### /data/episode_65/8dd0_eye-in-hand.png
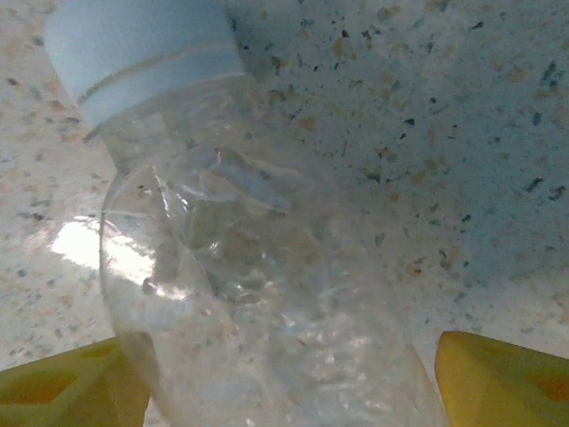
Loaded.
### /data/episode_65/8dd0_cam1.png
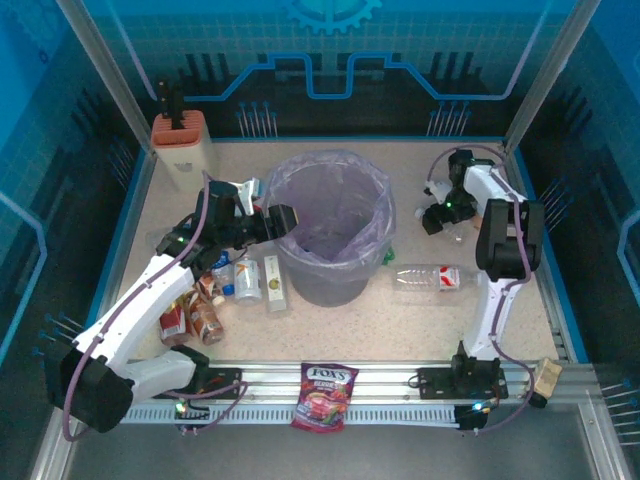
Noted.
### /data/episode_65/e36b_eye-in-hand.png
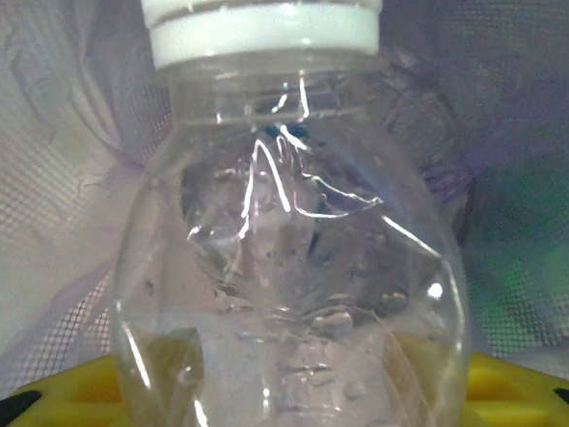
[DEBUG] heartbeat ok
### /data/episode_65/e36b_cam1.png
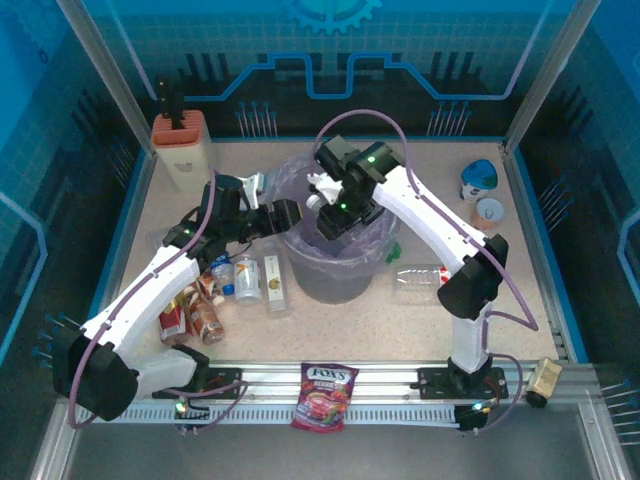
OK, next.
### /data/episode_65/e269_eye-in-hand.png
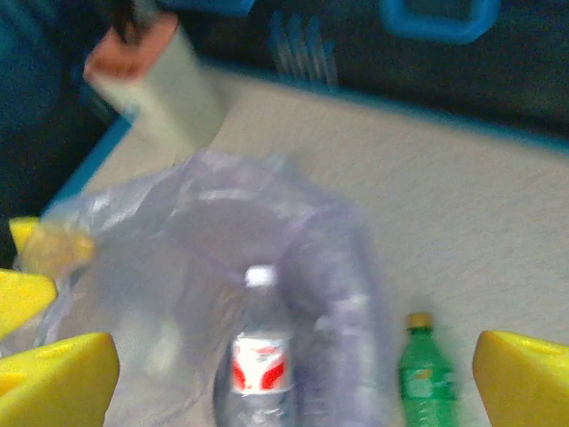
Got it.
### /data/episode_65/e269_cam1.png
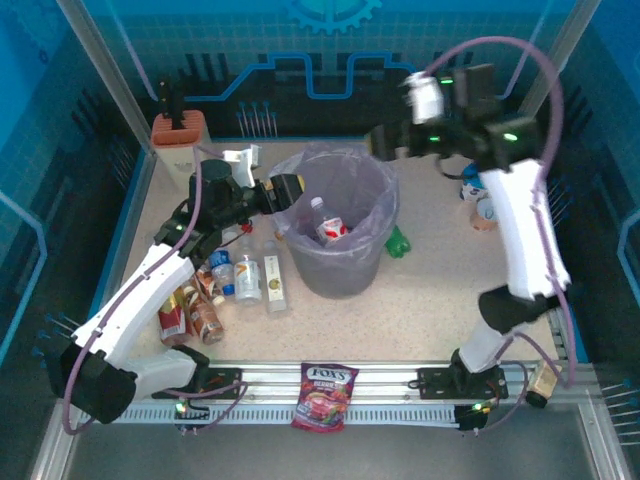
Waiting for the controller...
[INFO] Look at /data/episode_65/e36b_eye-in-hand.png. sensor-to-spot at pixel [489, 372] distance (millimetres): 69
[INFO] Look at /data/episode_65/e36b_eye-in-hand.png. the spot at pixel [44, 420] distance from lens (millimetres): 58
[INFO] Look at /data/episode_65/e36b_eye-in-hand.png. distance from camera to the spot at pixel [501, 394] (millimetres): 69
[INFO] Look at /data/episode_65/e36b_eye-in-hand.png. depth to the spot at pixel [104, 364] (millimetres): 76
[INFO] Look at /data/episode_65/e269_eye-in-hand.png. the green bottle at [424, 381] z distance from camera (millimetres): 399
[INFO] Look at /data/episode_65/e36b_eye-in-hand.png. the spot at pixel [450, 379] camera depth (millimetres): 68
